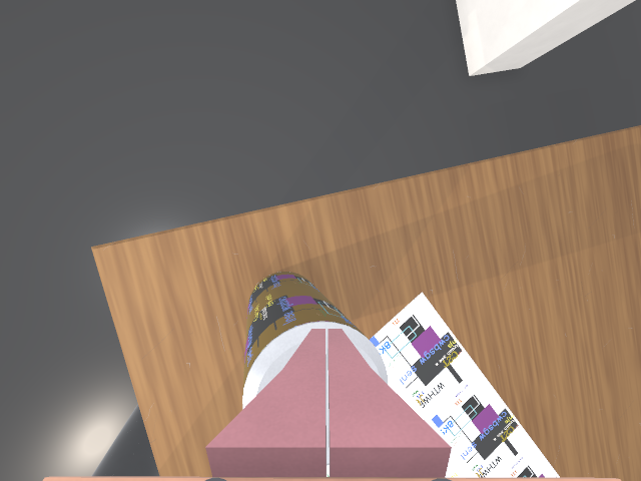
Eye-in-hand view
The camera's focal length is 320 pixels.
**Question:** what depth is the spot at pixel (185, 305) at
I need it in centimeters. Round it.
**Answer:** 23 cm

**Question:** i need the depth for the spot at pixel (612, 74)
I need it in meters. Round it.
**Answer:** 1.21 m

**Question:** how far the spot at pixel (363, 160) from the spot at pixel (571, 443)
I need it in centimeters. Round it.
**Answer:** 85 cm

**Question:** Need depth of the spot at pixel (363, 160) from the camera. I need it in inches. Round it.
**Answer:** 40 in

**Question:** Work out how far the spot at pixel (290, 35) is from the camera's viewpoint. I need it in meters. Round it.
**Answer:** 0.95 m

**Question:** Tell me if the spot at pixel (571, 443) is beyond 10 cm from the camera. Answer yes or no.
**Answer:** yes

